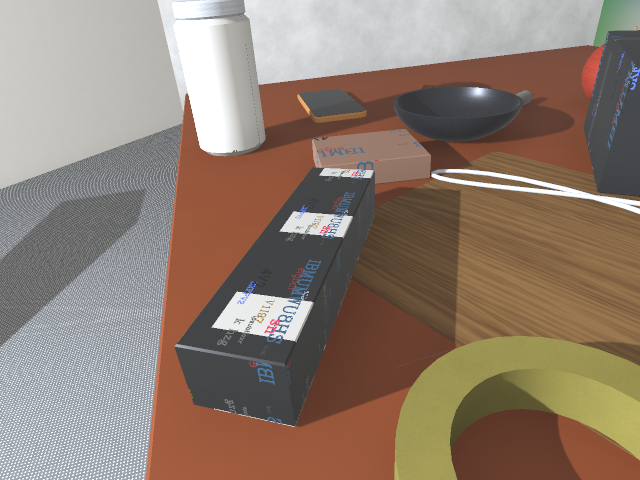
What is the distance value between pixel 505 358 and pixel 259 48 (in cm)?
70.3

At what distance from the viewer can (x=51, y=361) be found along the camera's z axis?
147.6 centimetres

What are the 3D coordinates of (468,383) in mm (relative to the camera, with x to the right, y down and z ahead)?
(56, 54, 162)

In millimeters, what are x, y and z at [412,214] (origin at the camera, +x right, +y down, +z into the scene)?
(70, -19, 325)

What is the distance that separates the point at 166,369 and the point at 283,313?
72 millimetres

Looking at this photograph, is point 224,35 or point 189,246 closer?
point 189,246

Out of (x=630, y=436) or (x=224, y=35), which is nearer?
(x=630, y=436)

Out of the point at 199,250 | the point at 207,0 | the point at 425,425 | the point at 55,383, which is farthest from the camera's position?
the point at 55,383

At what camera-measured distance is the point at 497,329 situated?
21.8 cm

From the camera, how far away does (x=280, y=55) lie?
752mm

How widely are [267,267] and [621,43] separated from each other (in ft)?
1.148

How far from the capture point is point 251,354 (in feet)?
0.538

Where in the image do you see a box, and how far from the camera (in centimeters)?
(376,154), 37.6 centimeters

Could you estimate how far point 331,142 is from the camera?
0.410m

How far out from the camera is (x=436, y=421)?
0.489 ft

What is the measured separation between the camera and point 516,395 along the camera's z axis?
0.569 feet

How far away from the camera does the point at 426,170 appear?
1.227 ft

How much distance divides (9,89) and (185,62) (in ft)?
10.150
